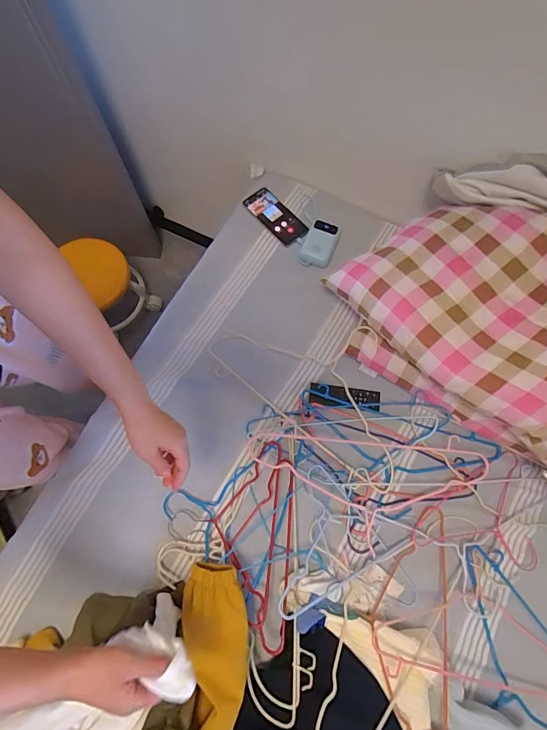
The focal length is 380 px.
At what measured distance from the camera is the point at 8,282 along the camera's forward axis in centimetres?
38.1

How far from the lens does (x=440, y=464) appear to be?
701 mm

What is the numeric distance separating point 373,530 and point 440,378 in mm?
290

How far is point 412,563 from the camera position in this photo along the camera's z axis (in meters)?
0.64

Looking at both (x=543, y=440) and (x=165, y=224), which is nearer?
(x=543, y=440)

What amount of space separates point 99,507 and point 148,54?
0.94m

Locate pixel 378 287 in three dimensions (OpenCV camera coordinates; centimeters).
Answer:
(18.7, -13.7, 66.7)

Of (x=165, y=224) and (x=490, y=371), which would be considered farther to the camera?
(x=165, y=224)

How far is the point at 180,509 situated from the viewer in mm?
680

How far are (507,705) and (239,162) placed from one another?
120.3cm

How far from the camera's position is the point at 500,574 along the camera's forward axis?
0.63 metres

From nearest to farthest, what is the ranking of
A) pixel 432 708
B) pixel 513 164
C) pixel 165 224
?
pixel 432 708
pixel 513 164
pixel 165 224

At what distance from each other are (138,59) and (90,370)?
811mm

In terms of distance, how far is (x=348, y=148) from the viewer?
0.69m

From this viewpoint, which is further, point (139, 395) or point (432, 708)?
point (432, 708)

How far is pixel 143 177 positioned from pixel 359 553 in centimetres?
118.1

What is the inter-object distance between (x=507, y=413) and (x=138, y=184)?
1192mm

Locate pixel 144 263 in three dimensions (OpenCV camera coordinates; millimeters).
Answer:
(-443, -350, 1320)

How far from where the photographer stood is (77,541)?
678 millimetres

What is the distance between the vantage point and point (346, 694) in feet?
1.74

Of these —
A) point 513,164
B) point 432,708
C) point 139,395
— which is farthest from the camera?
point 513,164

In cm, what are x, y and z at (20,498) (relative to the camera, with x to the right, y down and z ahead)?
(-71.2, 37.7, 108.3)

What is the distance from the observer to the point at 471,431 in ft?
2.31
